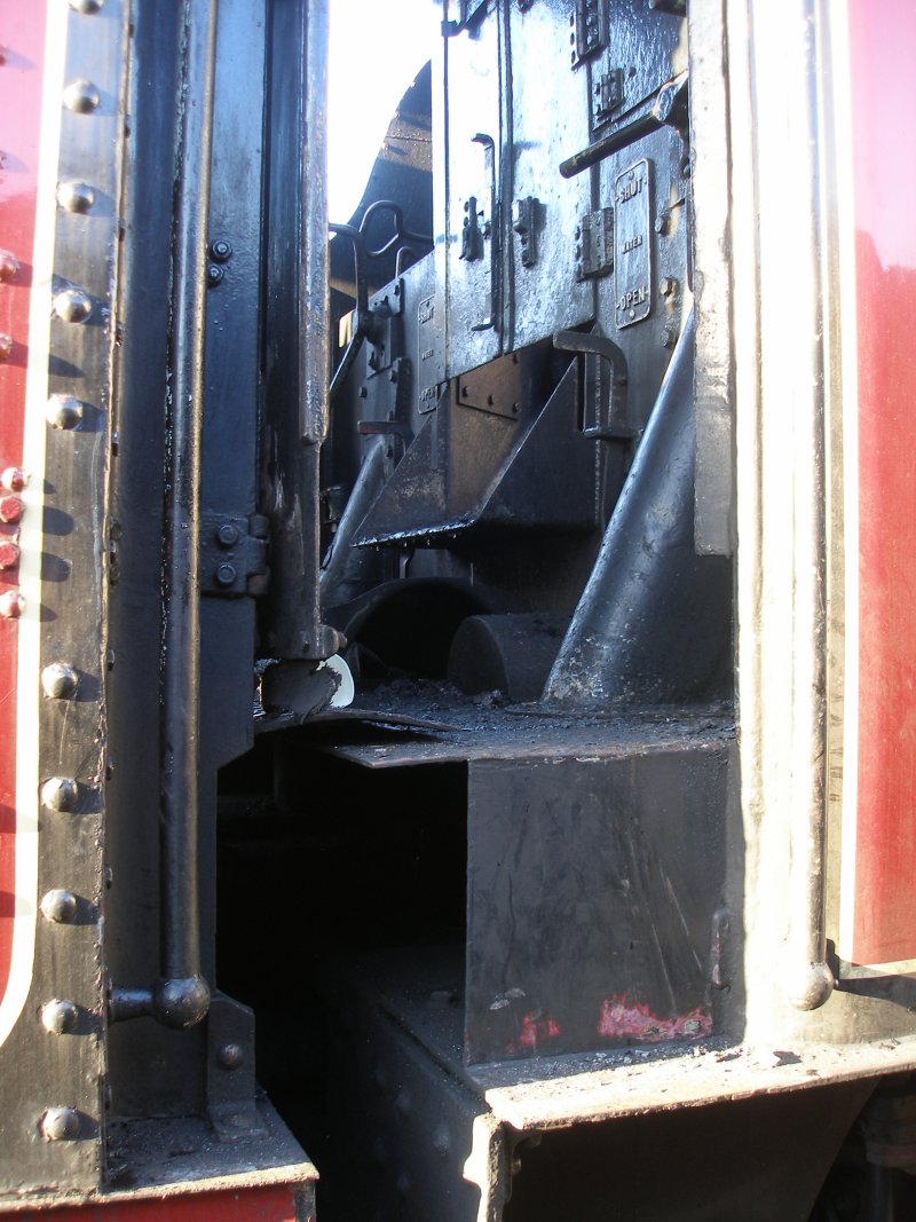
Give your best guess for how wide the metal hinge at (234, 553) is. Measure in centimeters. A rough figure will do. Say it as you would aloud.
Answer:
Nine centimetres
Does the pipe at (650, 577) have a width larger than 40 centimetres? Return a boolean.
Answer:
False
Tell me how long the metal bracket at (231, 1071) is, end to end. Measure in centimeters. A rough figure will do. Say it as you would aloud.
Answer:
Fifteen centimetres
